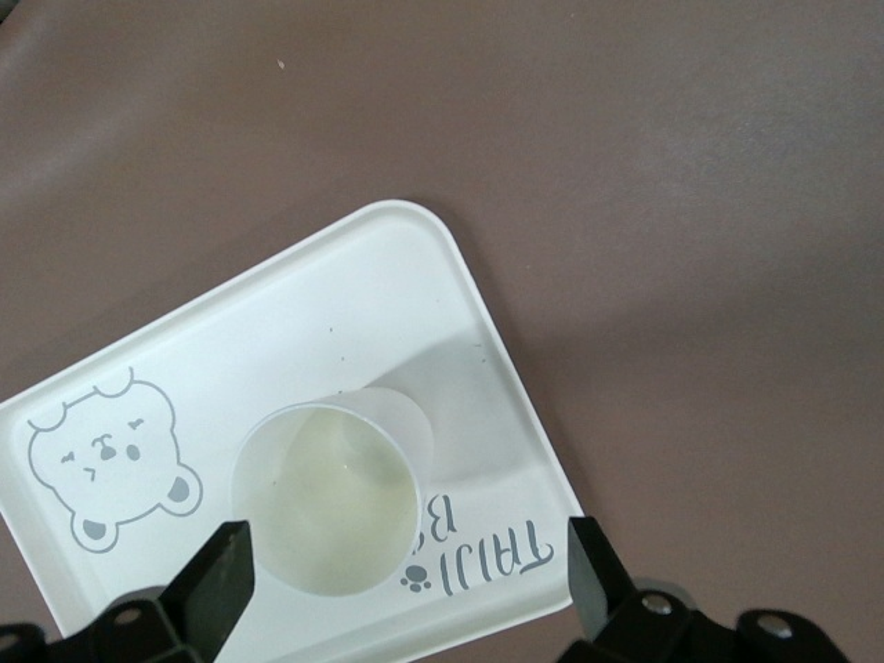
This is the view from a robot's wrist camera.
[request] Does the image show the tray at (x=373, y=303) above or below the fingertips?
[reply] Above
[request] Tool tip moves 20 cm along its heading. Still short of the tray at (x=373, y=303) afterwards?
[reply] No
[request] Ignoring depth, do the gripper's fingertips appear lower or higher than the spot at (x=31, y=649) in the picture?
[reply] Higher
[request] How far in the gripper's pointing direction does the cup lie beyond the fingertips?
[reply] About 10.6 cm
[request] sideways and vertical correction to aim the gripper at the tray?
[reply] Left: 2.5 cm, then up: 6.2 cm
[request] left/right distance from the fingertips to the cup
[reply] Left: 4.5 cm
